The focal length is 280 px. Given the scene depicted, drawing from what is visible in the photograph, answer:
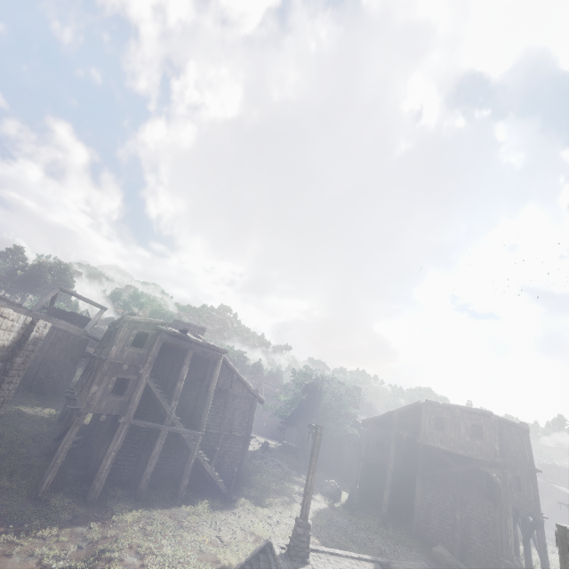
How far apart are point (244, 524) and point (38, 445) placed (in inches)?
552

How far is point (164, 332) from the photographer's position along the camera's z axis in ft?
60.5

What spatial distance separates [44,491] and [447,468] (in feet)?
84.6

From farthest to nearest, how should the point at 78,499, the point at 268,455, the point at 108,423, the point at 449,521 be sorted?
the point at 268,455 > the point at 449,521 > the point at 108,423 > the point at 78,499

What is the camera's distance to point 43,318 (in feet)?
84.2

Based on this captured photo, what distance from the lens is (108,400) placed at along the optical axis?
16094 millimetres

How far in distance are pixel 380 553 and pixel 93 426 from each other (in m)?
21.2

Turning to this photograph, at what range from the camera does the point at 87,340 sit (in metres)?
29.1

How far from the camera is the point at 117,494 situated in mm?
15789

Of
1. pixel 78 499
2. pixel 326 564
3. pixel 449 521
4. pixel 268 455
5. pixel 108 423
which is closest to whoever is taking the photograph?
pixel 326 564

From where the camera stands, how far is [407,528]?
23.0 m

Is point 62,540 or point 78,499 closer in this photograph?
point 62,540

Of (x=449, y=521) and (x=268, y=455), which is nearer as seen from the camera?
(x=449, y=521)

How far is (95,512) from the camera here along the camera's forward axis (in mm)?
14156

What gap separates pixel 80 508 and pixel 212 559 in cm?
709

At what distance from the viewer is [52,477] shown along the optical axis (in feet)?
46.2

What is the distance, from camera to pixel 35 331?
15.1 m

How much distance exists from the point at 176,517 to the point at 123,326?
1090cm

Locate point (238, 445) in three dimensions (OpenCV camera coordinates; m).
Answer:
(-3.58, 12.63, 22.27)

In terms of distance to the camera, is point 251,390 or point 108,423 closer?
point 108,423

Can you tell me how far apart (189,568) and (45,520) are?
6.87m

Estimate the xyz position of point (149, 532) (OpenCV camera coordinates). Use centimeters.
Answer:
(-626, 1151, 1323)

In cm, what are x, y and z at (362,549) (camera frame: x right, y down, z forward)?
(469, 1600, 1716)
